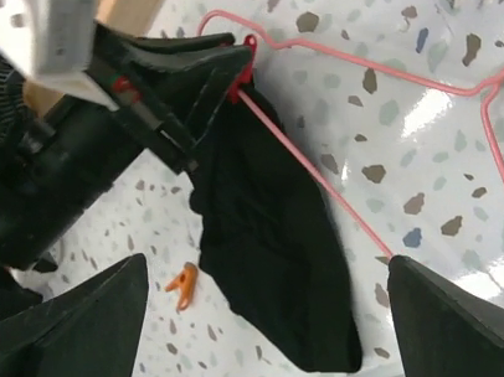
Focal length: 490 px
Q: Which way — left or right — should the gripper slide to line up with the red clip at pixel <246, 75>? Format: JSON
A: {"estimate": "left"}
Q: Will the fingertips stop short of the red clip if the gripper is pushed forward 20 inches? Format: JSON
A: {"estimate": false}
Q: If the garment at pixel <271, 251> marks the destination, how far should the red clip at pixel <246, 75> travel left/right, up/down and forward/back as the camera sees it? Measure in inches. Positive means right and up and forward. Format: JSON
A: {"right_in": 0.7, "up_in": -5.4, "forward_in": 2.3}
